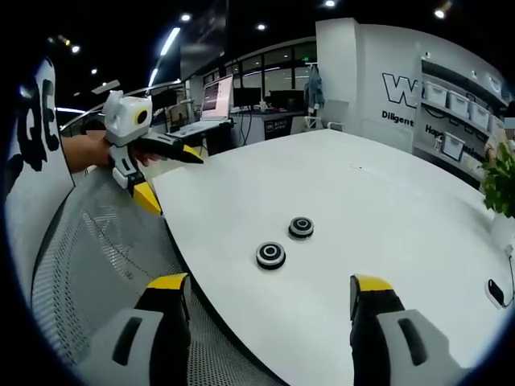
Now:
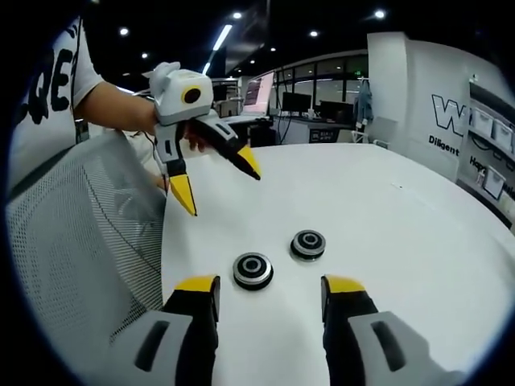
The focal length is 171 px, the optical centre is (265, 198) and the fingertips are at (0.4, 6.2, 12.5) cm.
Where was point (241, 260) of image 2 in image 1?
[262, 248]
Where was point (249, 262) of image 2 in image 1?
[268, 249]
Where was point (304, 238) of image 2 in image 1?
[298, 223]
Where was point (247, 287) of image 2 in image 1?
[270, 267]
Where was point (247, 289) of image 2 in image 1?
[270, 269]
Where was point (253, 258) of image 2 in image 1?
[271, 246]
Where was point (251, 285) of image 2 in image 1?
[271, 265]
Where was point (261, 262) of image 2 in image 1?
[276, 248]
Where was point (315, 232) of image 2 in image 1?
[304, 218]
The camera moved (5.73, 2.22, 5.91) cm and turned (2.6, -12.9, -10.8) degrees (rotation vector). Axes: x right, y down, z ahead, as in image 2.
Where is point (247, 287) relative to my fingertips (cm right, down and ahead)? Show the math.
Same point in image 1: (270, 267)
Lens distortion: small
With the camera's turn undone = (270, 267) rotated by (-2.6, 12.9, 10.8) degrees = (295, 281)
Disparity in x = 295 - 247 = 48 px
Pixels from centre = 295 - 265 = 30 px
Depth = (focal length · move right - pixels from centre · move ahead) / disparity = (171 · 5.73 - 30 · 5.91) / 48 = (979.83 - 177.3) / 48 = 802.53 / 48 = 16.7 cm
Right of the camera ≈ -1.9 cm
Down from the camera ≈ 9.7 cm
Offset = (right, down, depth) - fingertips = (-1.9, 9.7, 16.7) - (0.4, 6.2, 12.5) = (-2.3, 3.5, 4.2) cm
Would closing now pinch that exact spot? no
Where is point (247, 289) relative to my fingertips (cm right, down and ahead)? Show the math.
Same point in image 1: (270, 269)
Lens distortion: large, but it mostly cancels out here
With the camera's turn undone = (270, 269) rotated by (-2.6, 12.9, 10.8) degrees = (295, 283)
Disparity in x = 295 - 247 = 48 px
Pixels from centre = 295 - 265 = 30 px
Depth = (focal length · move right - pixels from centre · move ahead) / disparity = (171 · 5.73 - 30 · 5.91) / 48 = (979.83 - 177.3) / 48 = 802.53 / 48 = 16.7 cm
Right of the camera ≈ -1.9 cm
Down from the camera ≈ 10.0 cm
Offset = (right, down, depth) - fingertips = (-1.9, 10.0, 16.7) - (0.4, 6.2, 12.5) = (-2.3, 3.8, 4.2) cm
Would closing now pinch that exact spot? no
